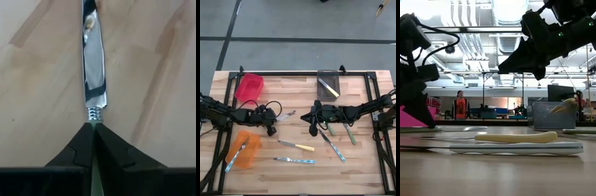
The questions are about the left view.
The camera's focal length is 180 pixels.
Q1. How far should I advance the hand so its fingertips are level with the knife at x=92, y=65?
A1. About 37 millimetres.

